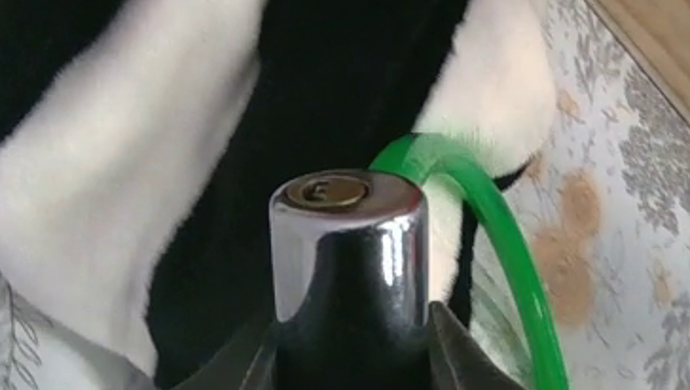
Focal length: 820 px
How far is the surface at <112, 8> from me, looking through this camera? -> about 0.20 meters
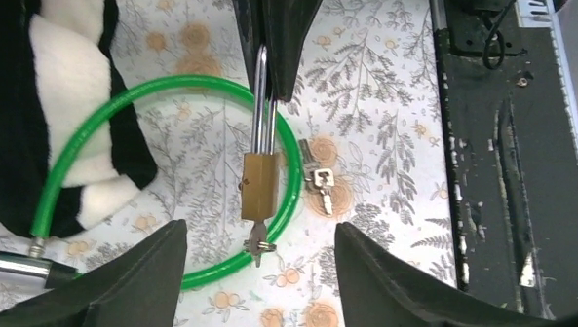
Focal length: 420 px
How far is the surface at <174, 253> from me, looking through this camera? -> about 0.13 meters
